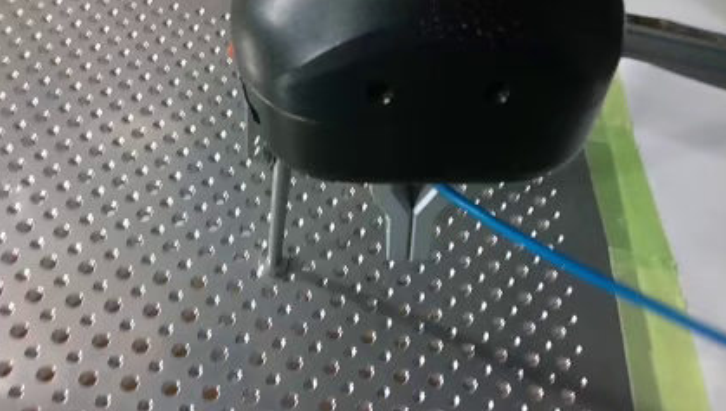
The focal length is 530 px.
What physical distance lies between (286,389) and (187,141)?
176 millimetres

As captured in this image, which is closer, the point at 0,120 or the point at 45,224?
the point at 45,224

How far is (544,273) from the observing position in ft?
1.15

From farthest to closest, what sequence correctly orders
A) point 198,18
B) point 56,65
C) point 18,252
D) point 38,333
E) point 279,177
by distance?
1. point 198,18
2. point 56,65
3. point 18,252
4. point 38,333
5. point 279,177

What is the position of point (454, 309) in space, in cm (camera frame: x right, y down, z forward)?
(5.6, 6.4, 32.1)

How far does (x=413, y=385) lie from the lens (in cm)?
29.1

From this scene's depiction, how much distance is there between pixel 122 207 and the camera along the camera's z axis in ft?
1.04

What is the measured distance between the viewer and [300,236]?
0.33 m

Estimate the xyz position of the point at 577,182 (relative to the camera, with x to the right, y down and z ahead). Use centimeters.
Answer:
(16.2, -1.7, 39.7)

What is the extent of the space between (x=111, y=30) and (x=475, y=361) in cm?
34.4

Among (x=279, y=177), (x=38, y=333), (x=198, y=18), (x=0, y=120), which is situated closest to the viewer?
(x=279, y=177)

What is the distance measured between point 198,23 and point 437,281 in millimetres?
270

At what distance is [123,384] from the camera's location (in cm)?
26.7

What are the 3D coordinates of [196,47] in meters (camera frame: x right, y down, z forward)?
(-0.124, -0.118, 0.400)

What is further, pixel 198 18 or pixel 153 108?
pixel 198 18

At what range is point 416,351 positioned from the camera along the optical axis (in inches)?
11.89

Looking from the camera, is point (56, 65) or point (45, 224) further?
point (56, 65)

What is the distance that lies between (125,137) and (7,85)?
87mm

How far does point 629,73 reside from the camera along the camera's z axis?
0.47m

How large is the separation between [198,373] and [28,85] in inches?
8.98

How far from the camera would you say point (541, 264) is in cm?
35.0

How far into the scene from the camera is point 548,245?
36.0cm

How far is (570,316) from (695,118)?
0.25 meters
